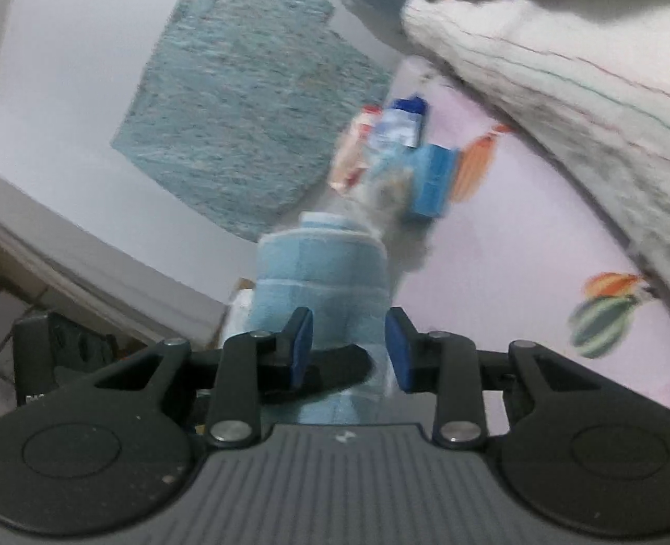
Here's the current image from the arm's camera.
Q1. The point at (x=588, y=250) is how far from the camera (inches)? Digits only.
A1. 7.1

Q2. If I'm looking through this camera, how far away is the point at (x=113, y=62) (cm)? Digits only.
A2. 168.4

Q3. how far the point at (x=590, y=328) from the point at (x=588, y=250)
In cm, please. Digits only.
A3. 4.7

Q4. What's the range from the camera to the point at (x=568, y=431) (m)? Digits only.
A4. 0.054

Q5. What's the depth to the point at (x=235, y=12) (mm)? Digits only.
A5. 1551

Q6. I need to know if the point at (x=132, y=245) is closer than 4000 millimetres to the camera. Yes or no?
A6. Yes

